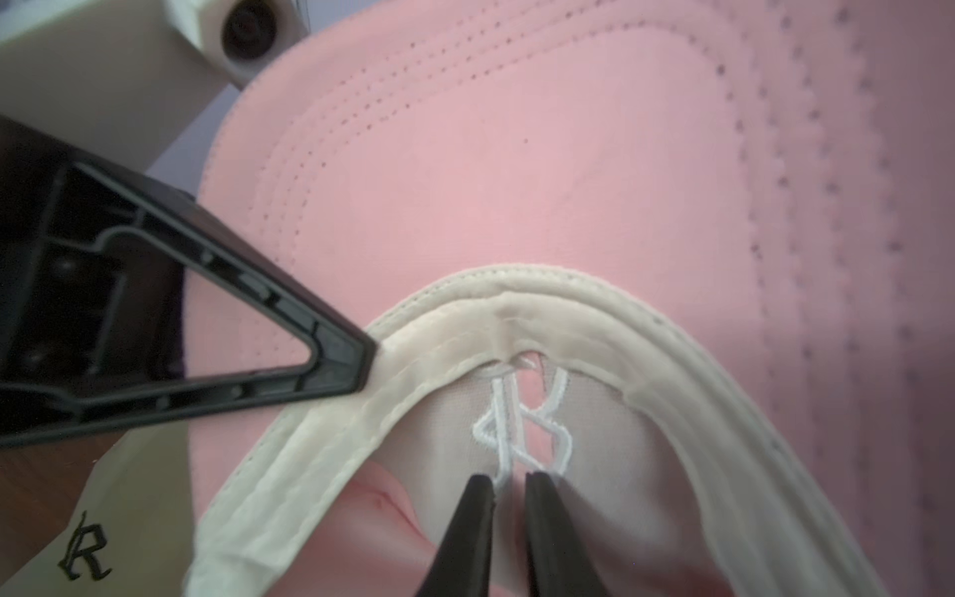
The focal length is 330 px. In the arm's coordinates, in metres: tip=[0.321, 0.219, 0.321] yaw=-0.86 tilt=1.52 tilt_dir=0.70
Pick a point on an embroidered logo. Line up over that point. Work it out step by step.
Embroidered logo: at (521, 418)
Going straight down, the gripper lands at: (495, 490)
Offset right in the picture ≈ 0.004 m
Offset up in the picture ≈ 0.007 m
Picture right, in the arm's axes = (cos(yaw), sin(yaw)) = (cos(-0.86), sin(-0.86)) = (0.652, -0.758)
Picture up, in the arm's axes = (-sin(yaw), cos(yaw)) = (0.758, 0.652)
Move = offset right * picture right + offset up * picture up = 0.004 * (0.652, -0.758) + 0.007 * (0.758, 0.652) = (0.008, 0.002) m
Goal = tip + move = (0.321, 0.219) + (0.008, 0.002) = (0.329, 0.221) m
Length of the move = sqrt(0.008^2 + 0.002^2) = 0.008 m
Lined up already (within 0.02 m)? 0.008 < 0.02, so yes
